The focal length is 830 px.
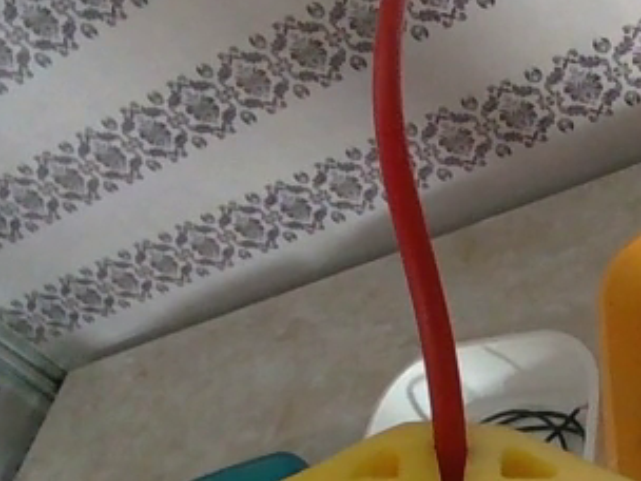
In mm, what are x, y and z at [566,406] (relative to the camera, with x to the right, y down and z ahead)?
(159, 107, 533)

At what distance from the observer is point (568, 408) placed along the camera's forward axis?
53.1cm

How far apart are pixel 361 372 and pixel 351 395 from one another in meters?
0.021

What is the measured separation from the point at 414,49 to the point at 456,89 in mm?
50

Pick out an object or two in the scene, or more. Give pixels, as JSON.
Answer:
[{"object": "red cable", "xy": [418, 233]}]

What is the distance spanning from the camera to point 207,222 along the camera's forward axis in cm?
84.2

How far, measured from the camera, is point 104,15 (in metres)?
0.683

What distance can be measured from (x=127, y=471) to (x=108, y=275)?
0.697ft

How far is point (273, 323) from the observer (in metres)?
0.831

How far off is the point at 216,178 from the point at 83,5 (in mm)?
196

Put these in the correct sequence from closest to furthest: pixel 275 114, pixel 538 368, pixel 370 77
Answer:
pixel 538 368, pixel 370 77, pixel 275 114

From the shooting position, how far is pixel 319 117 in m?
0.713

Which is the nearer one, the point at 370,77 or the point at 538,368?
the point at 538,368

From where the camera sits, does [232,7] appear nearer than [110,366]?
Yes

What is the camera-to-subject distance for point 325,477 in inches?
3.15

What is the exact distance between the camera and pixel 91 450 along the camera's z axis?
89.2 cm

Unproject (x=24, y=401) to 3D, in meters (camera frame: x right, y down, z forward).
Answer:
(-0.349, 0.189, 1.070)

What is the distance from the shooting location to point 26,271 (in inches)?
37.57
